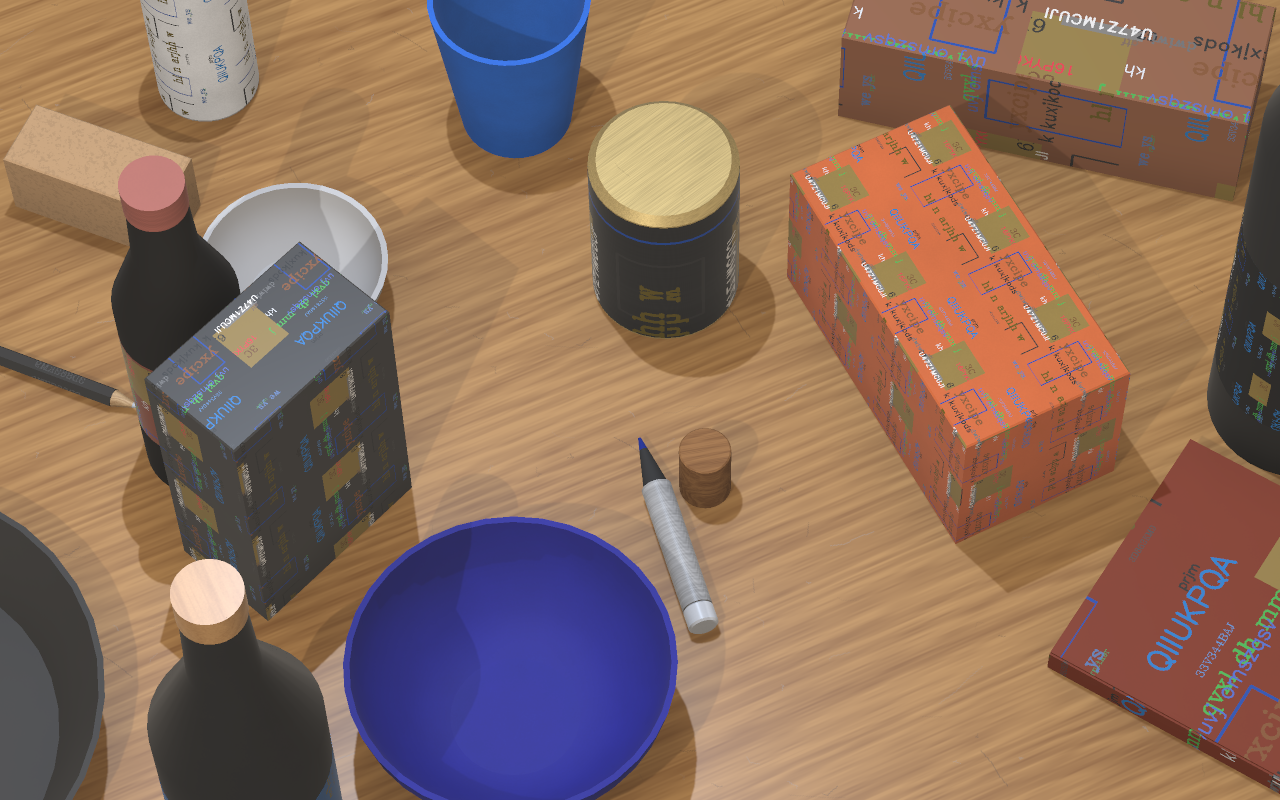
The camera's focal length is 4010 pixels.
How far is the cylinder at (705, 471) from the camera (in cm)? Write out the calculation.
Physical span ≈ 4.1 cm
Edge pixels: (705, 428), (705, 507)
Span in pixels = 507 − 428 = 79 px
Distance from the camera = focal length × physical span ÷ span in pixels = 4010 × 4.1 ÷ 79 = 208.1 cm
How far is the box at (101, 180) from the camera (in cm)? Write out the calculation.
Physical span ≈ 5.5 cm
Edge pixels: (84, 230), (118, 133)
Span in pixels = √((118 − 84)² + (230 − 133)²) = 103 px
Distance from the camera = focal length × physical span ÷ span in pixels = 4010 × 5.5 ÷ 103 = 214.1 cm
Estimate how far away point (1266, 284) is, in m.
1.851
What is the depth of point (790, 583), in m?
1.945
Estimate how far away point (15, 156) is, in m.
2.027
